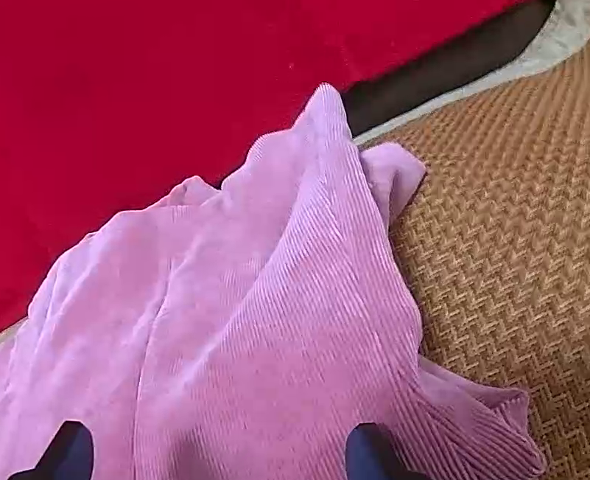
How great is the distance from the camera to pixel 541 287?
0.171m

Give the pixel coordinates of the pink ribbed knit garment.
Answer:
(222, 346)

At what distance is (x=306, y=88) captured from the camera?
0.423 m

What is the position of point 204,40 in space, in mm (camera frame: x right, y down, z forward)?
(-84, -207, 431)

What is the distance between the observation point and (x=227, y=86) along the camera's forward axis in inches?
17.30

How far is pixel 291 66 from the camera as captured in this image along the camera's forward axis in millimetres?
422

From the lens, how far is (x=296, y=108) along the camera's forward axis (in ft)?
1.414

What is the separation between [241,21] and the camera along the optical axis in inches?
16.49

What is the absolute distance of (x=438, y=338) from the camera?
0.183m

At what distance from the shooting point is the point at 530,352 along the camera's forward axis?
0.511ft
